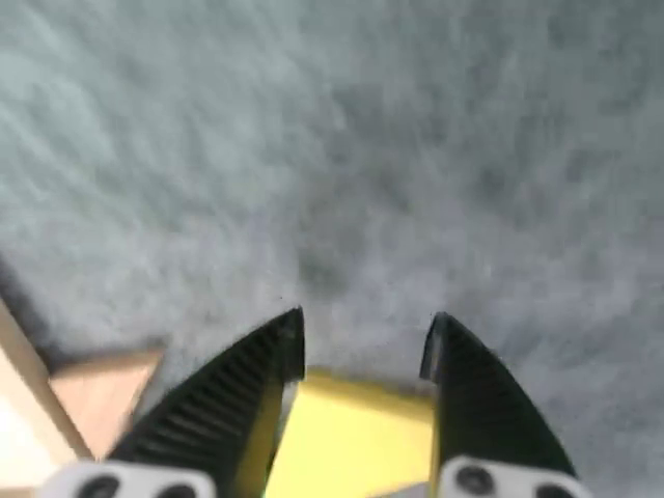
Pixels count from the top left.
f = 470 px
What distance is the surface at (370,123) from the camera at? roughly 9.9 cm
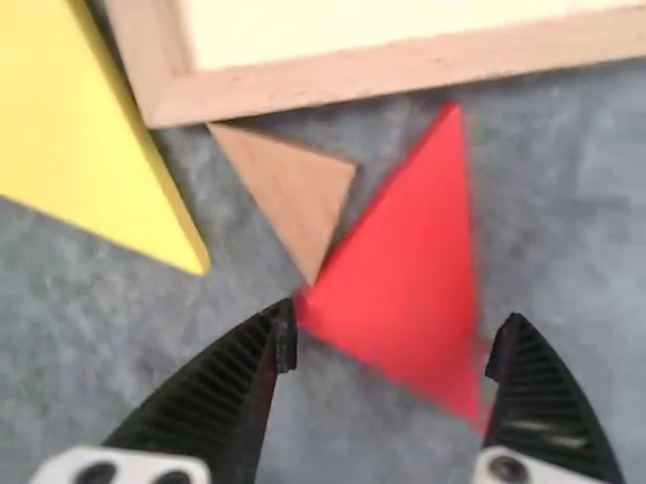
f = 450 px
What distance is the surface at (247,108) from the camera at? roughly 9.7 cm
